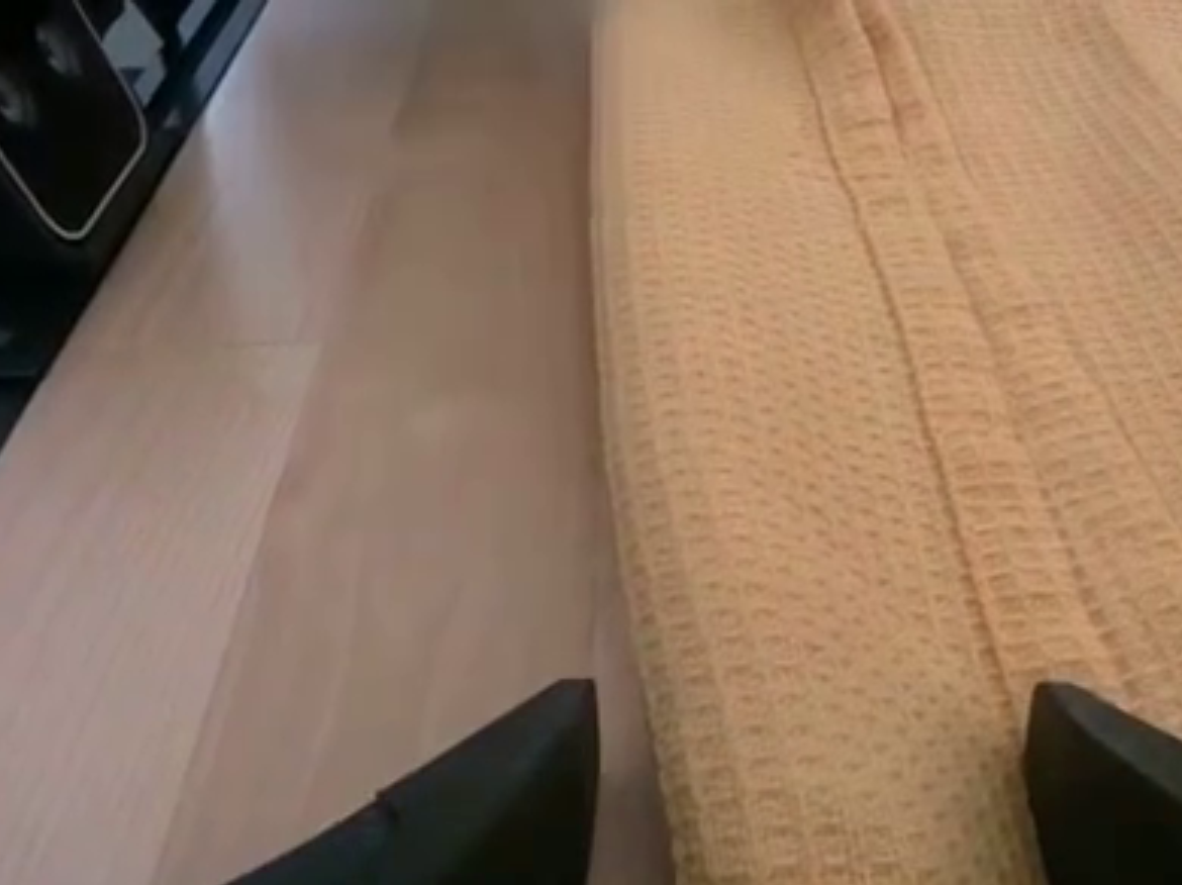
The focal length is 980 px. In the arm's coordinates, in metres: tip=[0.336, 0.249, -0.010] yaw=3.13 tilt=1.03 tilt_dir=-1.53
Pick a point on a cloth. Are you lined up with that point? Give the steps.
Cloth: pixel (1147, 307)
Spot straight below the gripper: (822, 716)
Error right in the image ≈ 0.057 m
Error up in the image ≈ 0.077 m
Image right, in the arm's axes = (cos(yaw), sin(yaw)) = (cos(3.13), sin(3.13)) = (-1.000, 0.012)
Image up, in the arm's axes = (-sin(yaw), cos(yaw)) = (-0.012, -1.000)
Move = error right × image right + error up × image up = 0.057 × (-1.000, 0.012) + 0.077 × (-0.012, -1.000) = (-0.058, -0.076) m
New position = tip + move = (0.336, 0.249) + (-0.058, -0.076) = (0.278, 0.173) m
Distance to move = √((-0.058)² + (-0.076)²) = 0.096 m
Lined up (within 0.02 m)? 0.096 ≥ 0.02, so no
